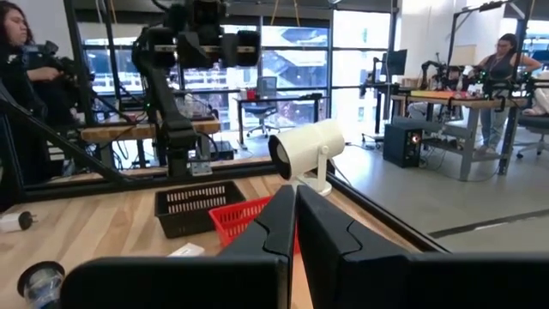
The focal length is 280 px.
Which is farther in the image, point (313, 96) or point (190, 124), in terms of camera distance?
point (313, 96)

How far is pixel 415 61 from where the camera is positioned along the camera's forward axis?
13.924 feet

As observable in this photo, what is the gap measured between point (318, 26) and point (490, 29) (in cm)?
229.0

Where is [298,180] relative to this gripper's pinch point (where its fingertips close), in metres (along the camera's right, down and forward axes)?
(0.051, 0.050, 0.573)

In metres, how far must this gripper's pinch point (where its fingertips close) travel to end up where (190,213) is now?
0.405

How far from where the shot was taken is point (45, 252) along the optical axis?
1.456ft

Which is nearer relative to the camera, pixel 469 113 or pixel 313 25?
pixel 469 113

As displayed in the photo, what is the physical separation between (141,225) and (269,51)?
13.895ft

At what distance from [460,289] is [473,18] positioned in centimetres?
417.8

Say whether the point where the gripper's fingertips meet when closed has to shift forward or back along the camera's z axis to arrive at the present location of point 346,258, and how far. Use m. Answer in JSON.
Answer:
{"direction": "back", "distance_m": 0.053}

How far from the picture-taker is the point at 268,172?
2.581 ft

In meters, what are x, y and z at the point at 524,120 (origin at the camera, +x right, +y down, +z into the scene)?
(2.887, -0.362, 3.178)

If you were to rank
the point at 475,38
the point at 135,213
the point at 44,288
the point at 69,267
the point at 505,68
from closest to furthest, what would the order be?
1. the point at 44,288
2. the point at 69,267
3. the point at 135,213
4. the point at 505,68
5. the point at 475,38

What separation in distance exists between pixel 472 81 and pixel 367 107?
2058 mm

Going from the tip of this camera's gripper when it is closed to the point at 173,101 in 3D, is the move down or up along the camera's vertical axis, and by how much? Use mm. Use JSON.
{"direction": "up", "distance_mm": 150}

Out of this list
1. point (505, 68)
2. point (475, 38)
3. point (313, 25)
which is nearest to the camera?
point (505, 68)

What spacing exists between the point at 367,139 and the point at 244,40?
3.934 m

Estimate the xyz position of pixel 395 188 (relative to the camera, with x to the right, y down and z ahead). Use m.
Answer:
(1.185, 0.348, 2.689)

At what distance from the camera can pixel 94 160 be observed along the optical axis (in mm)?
652

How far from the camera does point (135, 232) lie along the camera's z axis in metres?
0.503

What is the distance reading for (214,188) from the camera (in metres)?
0.582

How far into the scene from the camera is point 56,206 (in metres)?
0.609

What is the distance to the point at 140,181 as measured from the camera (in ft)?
2.275

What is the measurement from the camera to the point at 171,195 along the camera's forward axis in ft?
1.833

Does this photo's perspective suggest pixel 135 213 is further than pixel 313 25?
No

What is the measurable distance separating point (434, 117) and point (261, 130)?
7.845 ft

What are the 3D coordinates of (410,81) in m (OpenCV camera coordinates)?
(1.790, -0.925, 3.624)
